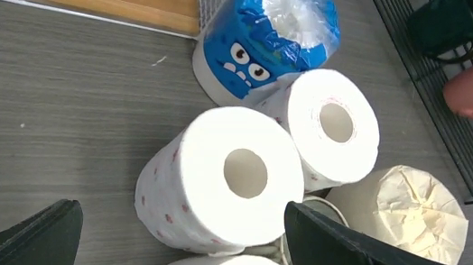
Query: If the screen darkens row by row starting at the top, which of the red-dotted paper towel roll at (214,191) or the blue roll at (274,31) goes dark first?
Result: the blue roll
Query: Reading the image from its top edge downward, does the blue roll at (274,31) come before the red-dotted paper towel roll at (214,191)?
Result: yes
